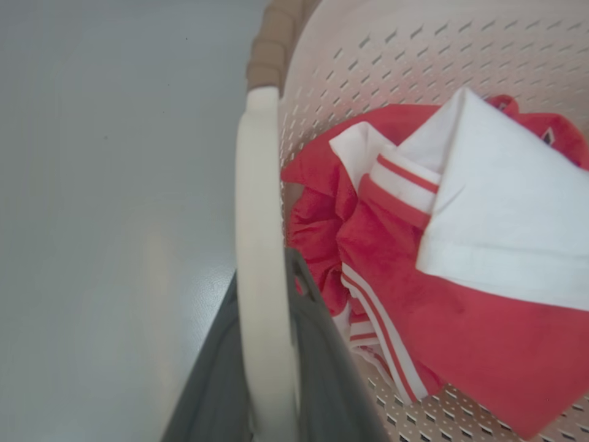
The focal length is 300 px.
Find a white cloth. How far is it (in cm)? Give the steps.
Position in the image: (544, 237)
Opposite edges: (498, 294), (574, 165)
Span in pixels = √((574 - 498)² + (294 - 165)²) = 150 px
Physical span ≈ 6.4 cm
Distance = focal length · physical span / span in pixels = 300 · 6.4 / 150 = 12.8 cm
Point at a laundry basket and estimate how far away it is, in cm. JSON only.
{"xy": [353, 56], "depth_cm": 13.5}
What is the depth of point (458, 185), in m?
0.13
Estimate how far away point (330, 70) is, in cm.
13.7
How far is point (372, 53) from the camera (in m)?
0.14
